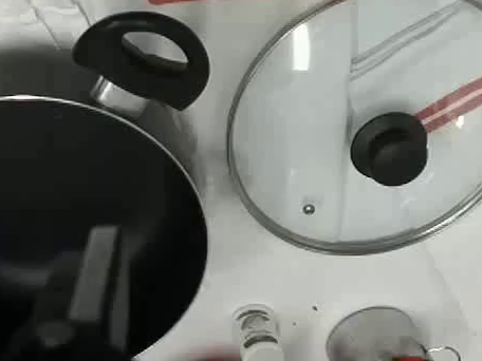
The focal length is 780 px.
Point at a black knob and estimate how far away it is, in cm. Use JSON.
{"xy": [388, 149], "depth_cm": 58.5}
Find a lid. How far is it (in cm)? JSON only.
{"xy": [384, 96], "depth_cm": 61.9}
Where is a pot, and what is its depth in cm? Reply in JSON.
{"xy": [36, 149], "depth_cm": 60.2}
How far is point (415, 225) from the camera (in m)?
0.69
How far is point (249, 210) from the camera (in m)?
0.65
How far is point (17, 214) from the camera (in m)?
0.63
